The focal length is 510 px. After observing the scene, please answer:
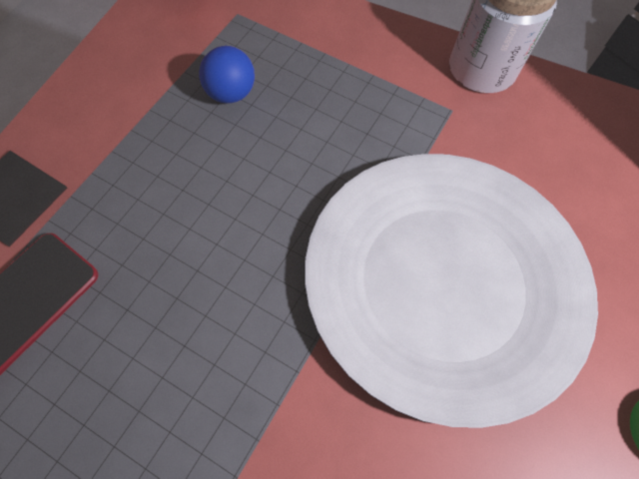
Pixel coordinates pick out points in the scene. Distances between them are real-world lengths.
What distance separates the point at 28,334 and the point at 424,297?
0.342 m

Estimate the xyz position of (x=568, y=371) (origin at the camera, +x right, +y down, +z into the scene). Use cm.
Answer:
(20.0, 10.6, 41.9)

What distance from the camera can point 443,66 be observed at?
1.902 feet

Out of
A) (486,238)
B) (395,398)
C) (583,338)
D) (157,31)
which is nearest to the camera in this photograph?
(395,398)

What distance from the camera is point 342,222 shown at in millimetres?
472

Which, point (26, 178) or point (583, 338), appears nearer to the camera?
point (583, 338)

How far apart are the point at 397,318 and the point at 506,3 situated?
0.299 meters

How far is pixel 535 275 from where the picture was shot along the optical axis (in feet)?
1.532

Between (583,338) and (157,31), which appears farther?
(157,31)

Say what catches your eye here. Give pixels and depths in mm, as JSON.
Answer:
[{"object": "plate", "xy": [451, 290], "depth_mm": 460}, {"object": "tile", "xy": [9, 198], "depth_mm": 478}, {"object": "phone", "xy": [6, 316], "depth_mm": 424}]

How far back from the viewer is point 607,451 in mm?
414

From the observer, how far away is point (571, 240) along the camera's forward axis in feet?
1.540

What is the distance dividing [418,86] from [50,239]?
40.8cm

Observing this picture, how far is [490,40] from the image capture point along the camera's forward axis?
0.500m

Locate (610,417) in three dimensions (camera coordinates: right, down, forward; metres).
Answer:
(0.237, 0.145, 0.425)

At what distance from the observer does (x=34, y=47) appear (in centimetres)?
177.4

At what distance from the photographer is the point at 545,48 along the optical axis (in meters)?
1.880

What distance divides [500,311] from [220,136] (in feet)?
1.051
